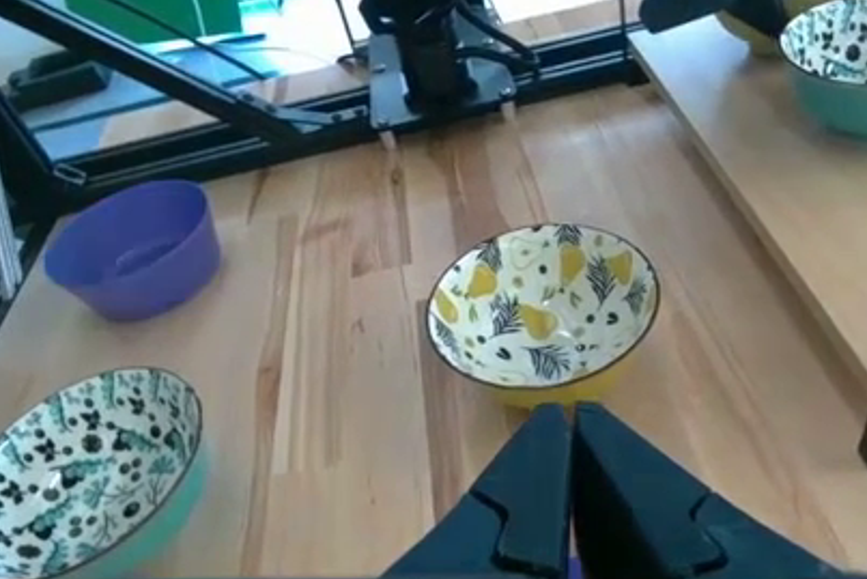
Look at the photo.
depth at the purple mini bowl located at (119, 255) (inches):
21.0
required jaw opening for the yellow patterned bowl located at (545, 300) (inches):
4.1
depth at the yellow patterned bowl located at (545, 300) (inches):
16.1
